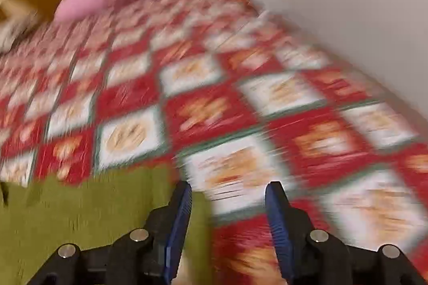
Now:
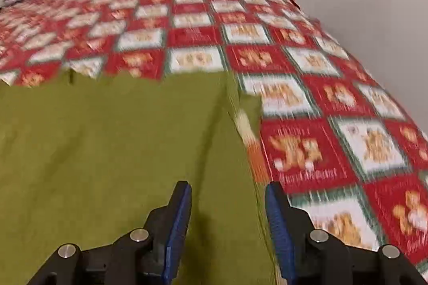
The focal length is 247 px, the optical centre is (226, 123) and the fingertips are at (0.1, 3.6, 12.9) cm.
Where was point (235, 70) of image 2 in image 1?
[175, 143]
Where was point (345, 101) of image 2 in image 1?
[328, 148]
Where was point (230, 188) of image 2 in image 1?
out of view
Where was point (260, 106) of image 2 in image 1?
[207, 205]
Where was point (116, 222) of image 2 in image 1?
out of view
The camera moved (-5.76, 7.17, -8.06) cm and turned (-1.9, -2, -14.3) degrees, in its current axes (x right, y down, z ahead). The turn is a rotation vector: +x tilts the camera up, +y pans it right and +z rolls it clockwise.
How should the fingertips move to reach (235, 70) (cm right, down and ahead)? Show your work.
In image 1: (175, 143)
Lens distortion: small
Corrected for the turn = (175, 143) rotated by (1.9, 2, 14.3) degrees = (182, 123)
Disparity in x = 182 - 235 = -53 px
Pixels from centre = 182 - 226 = -44 px
Depth = (focal length * move right - pixels from centre * move ahead) / disparity = (247 * (-5.76) - (-44) * (-8.06)) / (-53) = (-1422.72 - 354.64) / (-53) = -1777.36 / (-53) = 33.5 cm
Right of the camera: about 1.2 cm
Down from the camera: about -7.4 cm
From the fingertips = (right, down, depth) - fingertips = (1.2, -7.4, 33.5) - (0.1, 3.6, 12.9) = (1.1, -11.0, 20.6) cm
Between the fingers? no
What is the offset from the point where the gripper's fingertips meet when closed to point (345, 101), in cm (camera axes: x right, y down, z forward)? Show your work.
In image 1: (328, 148)
Lens distortion: too large to triangulate
Depth: about 30.0 cm
Right of the camera: about 15.7 cm
Down from the camera: about -3.0 cm
From the fingertips = (right, down, depth) - fingertips = (15.7, -3.0, 30.0) - (0.1, 3.6, 12.9) = (15.6, -6.6, 17.1) cm
Between the fingers? no
